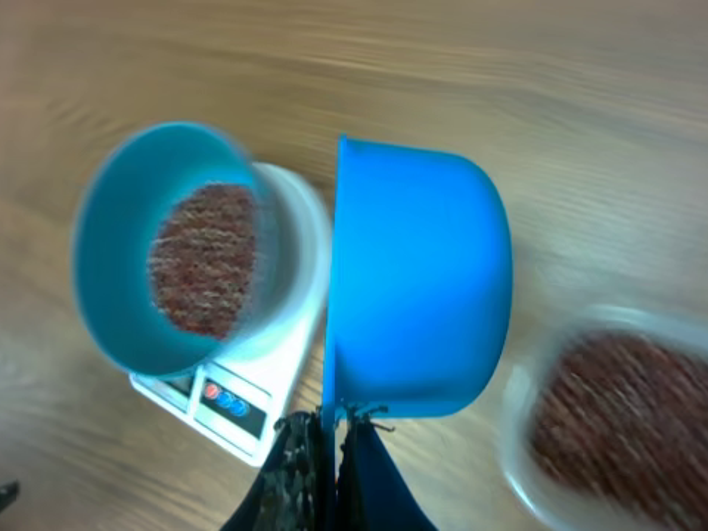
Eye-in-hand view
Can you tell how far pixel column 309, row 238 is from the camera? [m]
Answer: 0.34m
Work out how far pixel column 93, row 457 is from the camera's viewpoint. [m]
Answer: 0.45m
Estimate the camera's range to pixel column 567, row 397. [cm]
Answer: 26cm
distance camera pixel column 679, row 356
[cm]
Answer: 24cm
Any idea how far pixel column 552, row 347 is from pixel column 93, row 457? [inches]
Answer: 17in
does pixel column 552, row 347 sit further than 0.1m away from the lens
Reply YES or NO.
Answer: YES
